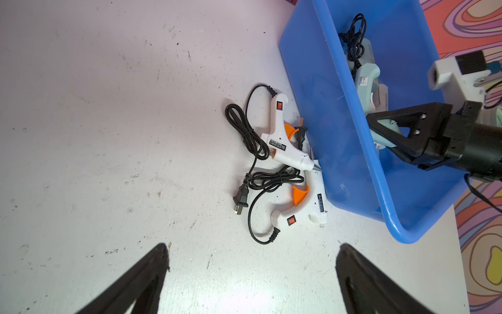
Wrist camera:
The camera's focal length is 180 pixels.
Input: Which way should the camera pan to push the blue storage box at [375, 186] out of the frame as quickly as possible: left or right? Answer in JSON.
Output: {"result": "left"}
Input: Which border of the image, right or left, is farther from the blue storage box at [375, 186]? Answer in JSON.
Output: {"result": "left"}
